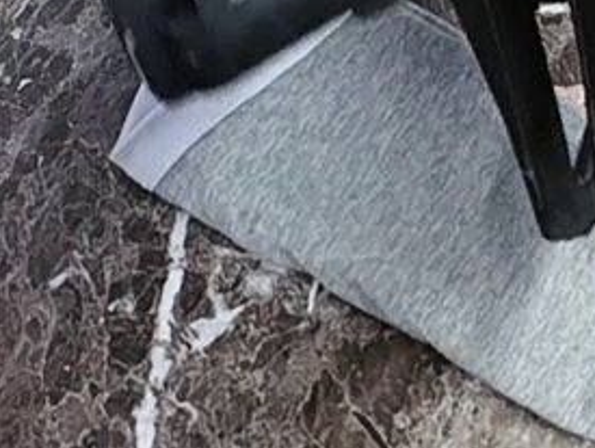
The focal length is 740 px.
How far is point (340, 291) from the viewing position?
9.01 inches

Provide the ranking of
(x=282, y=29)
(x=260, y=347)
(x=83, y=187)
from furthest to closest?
(x=83, y=187)
(x=260, y=347)
(x=282, y=29)

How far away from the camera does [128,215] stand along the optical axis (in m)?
0.249

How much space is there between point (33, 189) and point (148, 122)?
0.161 ft

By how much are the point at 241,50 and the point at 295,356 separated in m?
0.144

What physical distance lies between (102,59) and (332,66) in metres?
0.091

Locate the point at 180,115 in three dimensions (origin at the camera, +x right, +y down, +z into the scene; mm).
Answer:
(-39, -36, 246)

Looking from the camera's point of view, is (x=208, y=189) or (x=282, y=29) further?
(x=208, y=189)

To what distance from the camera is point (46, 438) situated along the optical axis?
0.739ft

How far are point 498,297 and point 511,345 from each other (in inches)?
0.60

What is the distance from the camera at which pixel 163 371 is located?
0.229 metres

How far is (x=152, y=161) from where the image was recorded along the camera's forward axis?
245 millimetres

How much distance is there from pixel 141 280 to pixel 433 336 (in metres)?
0.095

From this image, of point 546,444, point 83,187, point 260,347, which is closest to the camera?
point 546,444

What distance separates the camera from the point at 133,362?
231mm

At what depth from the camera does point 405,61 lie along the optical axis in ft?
0.802

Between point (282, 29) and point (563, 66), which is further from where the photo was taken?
point (563, 66)

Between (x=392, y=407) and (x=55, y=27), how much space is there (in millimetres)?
192

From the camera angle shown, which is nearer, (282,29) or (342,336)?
(282,29)

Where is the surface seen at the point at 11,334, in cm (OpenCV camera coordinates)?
(-9.6, 3.9, 23.8)

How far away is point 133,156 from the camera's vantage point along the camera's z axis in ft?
0.817

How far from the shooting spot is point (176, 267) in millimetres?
240

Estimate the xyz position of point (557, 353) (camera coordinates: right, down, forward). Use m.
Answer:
(0.077, 0.041, 0.213)
